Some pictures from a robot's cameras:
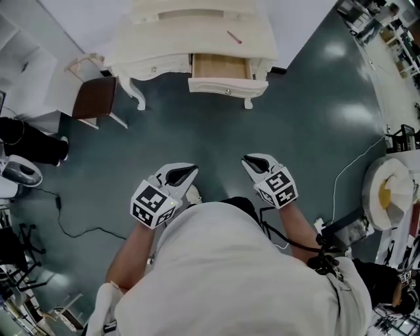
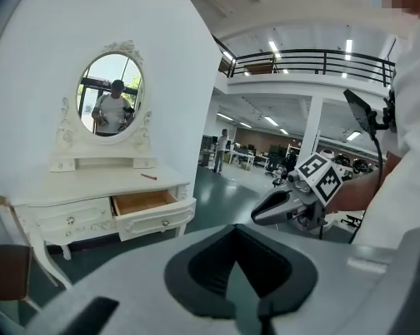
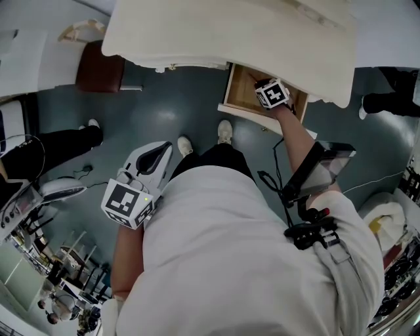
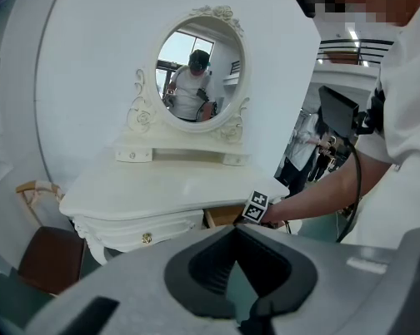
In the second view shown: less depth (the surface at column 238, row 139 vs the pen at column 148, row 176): the pen at column 148, row 176
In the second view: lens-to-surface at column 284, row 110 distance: 3.5m
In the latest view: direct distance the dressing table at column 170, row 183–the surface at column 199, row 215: 0.2m
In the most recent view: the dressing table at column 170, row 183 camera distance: 0.5m
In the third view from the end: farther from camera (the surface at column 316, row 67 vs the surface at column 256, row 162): the surface at column 256, row 162
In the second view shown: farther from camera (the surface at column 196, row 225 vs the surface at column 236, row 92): the surface at column 236, row 92
